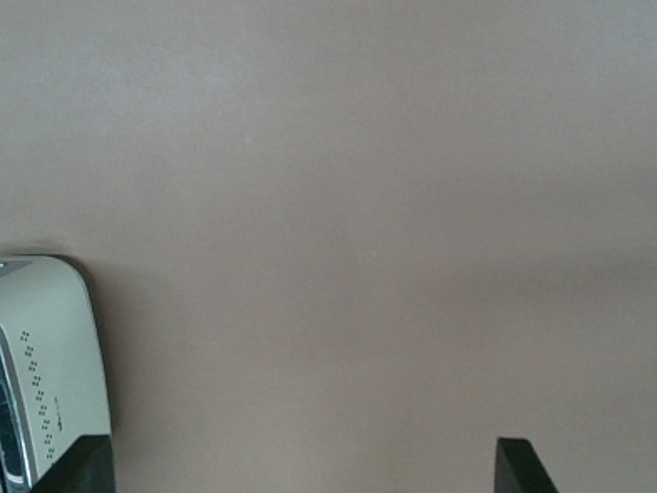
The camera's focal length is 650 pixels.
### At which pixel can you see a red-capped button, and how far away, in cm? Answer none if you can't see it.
none

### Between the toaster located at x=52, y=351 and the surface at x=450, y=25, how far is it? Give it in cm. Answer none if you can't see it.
47.0

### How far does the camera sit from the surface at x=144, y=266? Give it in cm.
67.1

